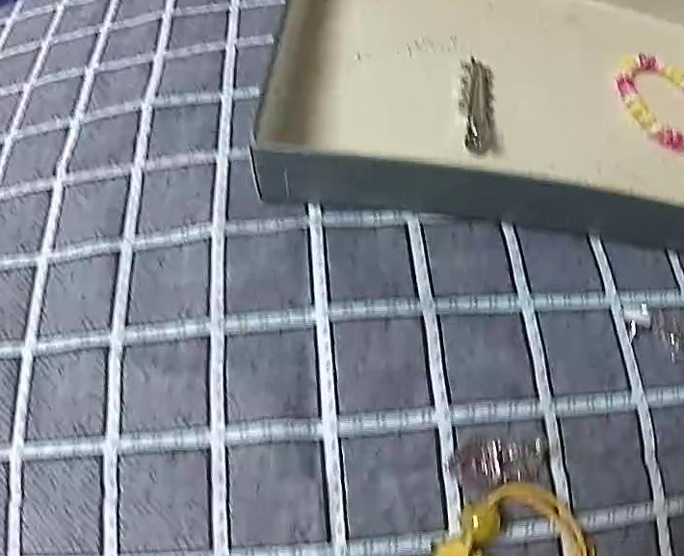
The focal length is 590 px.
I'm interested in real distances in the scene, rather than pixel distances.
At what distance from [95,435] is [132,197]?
0.107m

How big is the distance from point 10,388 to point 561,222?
23.1cm

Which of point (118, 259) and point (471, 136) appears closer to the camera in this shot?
point (118, 259)

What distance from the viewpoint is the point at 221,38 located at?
1.013ft

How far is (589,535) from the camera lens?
17.8cm

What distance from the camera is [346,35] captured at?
303 mm

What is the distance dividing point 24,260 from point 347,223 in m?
0.140

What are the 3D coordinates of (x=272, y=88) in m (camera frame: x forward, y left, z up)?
(0.244, 0.029, 0.082)

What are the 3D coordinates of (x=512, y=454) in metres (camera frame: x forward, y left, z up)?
(0.192, -0.059, -0.059)

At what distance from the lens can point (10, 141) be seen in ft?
0.899

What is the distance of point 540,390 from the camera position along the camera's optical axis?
205 millimetres

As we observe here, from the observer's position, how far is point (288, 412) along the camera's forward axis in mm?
200

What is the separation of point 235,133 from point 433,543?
195 mm

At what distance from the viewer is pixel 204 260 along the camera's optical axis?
0.231 metres

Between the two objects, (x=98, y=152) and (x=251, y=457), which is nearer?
(x=251, y=457)

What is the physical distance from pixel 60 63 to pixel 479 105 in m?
0.233

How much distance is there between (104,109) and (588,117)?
0.791 feet

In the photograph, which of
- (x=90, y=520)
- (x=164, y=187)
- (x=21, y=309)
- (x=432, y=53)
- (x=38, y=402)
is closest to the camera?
(x=90, y=520)

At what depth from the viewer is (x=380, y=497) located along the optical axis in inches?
7.29

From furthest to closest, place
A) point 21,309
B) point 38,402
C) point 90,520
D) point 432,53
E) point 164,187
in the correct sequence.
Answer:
1. point 432,53
2. point 164,187
3. point 21,309
4. point 38,402
5. point 90,520

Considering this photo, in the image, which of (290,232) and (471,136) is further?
(471,136)

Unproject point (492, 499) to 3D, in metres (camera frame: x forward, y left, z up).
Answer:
(0.181, -0.050, -0.071)

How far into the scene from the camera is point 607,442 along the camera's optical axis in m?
0.195
